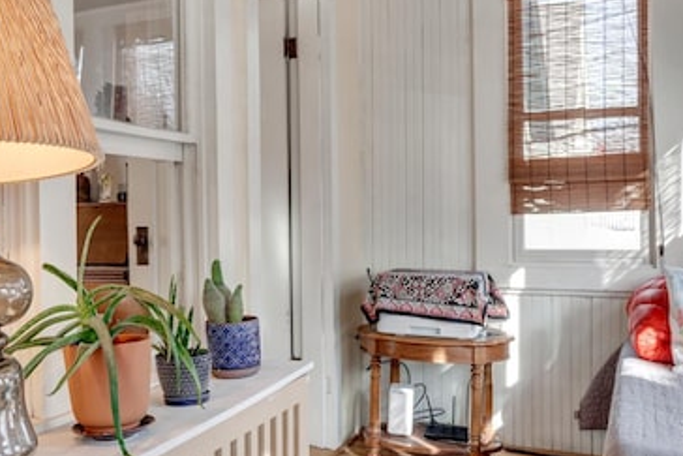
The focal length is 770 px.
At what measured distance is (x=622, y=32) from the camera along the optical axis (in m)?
3.58

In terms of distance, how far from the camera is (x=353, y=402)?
3866 mm

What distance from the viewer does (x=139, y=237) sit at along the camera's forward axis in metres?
2.34

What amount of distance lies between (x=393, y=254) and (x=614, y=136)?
1.15 meters

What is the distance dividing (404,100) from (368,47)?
0.33 meters

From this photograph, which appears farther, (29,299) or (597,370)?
(597,370)

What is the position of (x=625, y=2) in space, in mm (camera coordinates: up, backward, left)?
(1006, -3581, -1252)

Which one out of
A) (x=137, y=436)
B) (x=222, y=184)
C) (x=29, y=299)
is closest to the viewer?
(x=29, y=299)

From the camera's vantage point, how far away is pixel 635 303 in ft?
10.7

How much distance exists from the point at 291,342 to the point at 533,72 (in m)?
1.70

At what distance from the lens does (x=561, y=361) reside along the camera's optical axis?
12.1 feet

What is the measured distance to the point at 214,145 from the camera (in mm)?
2427

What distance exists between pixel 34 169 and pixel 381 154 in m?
2.76

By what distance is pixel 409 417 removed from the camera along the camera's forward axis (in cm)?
354

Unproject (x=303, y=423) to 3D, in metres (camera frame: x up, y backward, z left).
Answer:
(-0.60, -2.40, 0.12)

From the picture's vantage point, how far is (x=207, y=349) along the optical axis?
6.55ft

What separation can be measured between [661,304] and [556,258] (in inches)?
24.9

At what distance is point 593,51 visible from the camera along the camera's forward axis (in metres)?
3.61

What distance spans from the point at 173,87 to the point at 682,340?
1.96 m

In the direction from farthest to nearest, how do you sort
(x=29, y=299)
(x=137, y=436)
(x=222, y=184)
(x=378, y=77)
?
(x=378, y=77) → (x=222, y=184) → (x=137, y=436) → (x=29, y=299)

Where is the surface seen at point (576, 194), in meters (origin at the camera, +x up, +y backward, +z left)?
(0.16, -3.64, -1.05)

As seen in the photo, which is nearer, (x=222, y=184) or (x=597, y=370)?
(x=222, y=184)

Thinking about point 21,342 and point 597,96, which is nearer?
point 21,342
